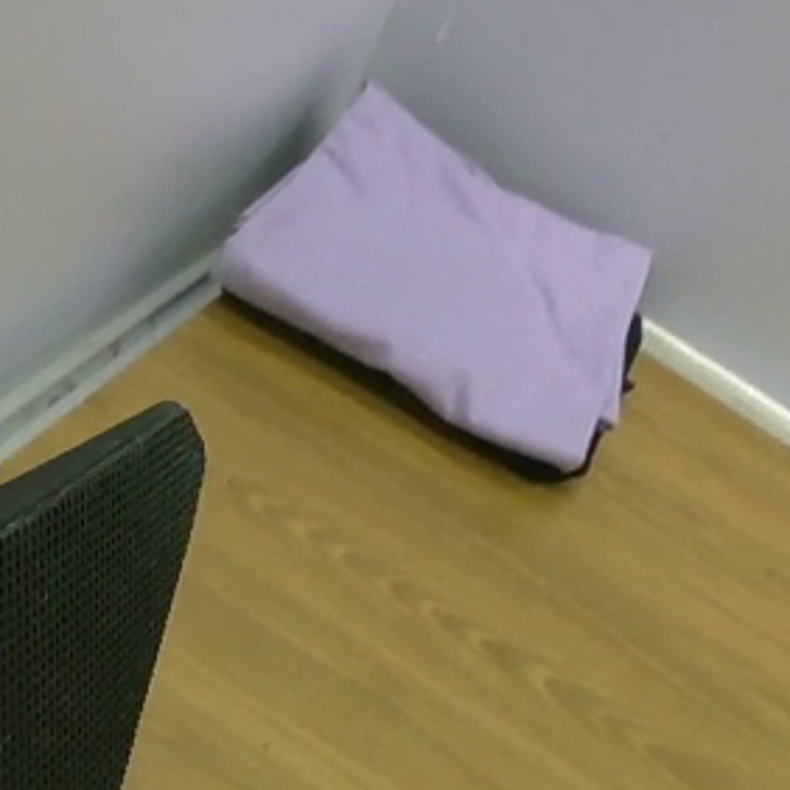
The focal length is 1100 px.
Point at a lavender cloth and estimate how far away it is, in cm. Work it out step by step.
Pixel: (387, 250)
Edges: (286, 180), (624, 379)
Span in pixels = sqrt((624 - 286)**2 + (379 - 180)**2) = 392 px
Actual span ~ 23.4 cm
Depth = focal length * actual span / span in pixels = 1100 * 23.4 / 392 = 65.7 cm
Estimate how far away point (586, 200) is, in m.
0.80
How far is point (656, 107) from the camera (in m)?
0.76
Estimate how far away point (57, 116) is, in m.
0.45
